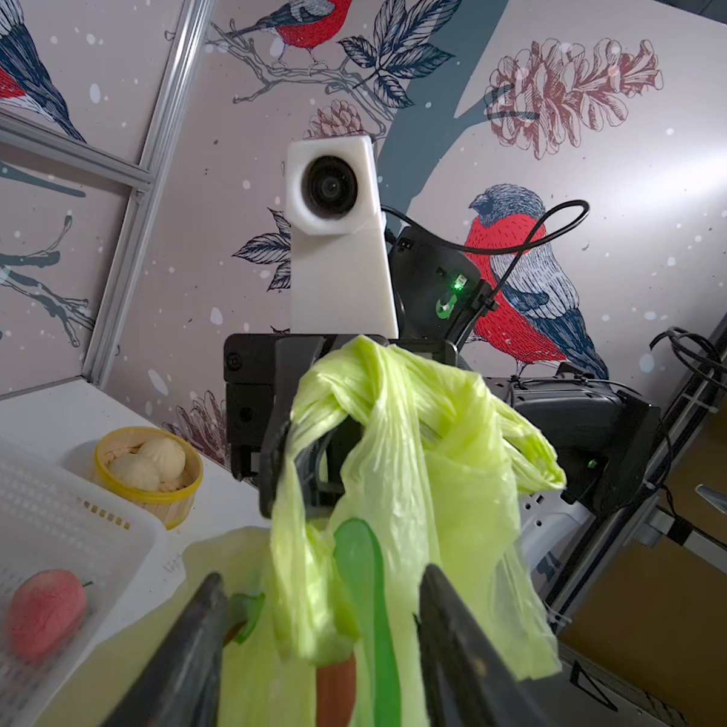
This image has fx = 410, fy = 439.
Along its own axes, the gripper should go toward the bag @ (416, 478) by 1 inch right and 0 inches up.
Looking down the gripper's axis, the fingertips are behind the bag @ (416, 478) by 1 inch.
